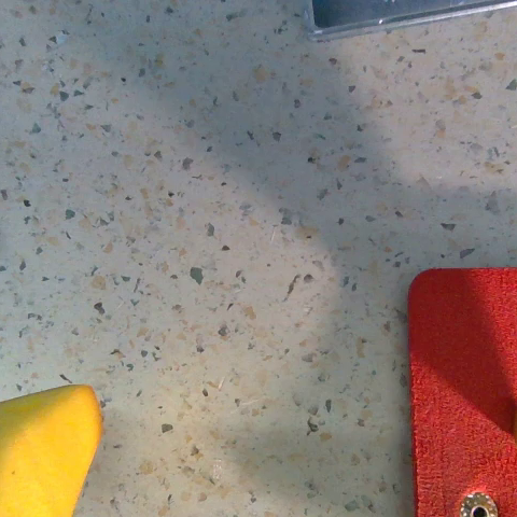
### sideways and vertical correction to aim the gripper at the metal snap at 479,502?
0.040 meters to the right / 0.021 meters down.

